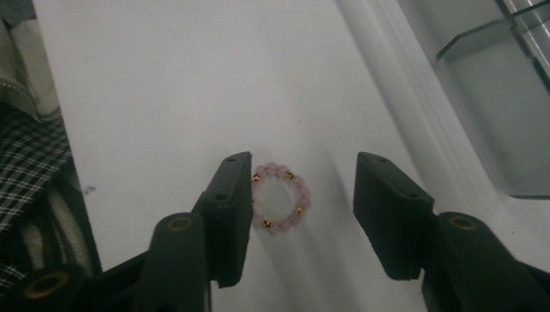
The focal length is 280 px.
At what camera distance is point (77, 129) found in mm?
124

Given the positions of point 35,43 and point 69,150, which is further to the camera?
point 35,43

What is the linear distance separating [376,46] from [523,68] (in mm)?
59

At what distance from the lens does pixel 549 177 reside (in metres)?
0.09

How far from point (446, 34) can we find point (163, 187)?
0.421 ft

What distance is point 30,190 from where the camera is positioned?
14.9 cm

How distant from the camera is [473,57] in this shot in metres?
0.10

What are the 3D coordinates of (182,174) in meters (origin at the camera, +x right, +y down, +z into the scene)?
(-0.039, 0.008, 0.120)

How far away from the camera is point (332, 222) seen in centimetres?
11.6

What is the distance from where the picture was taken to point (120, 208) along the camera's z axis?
0.388 ft

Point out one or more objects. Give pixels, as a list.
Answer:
- small pink-and-gold beaded ring (278, 196)

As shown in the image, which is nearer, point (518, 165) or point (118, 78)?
point (518, 165)

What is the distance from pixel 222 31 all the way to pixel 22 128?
0.15m

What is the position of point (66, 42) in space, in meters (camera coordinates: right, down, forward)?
(-0.098, -0.053, 0.131)

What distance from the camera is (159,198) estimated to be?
4.68 inches

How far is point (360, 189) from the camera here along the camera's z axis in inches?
3.51

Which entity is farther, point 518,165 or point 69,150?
point 69,150

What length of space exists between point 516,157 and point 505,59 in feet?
0.11
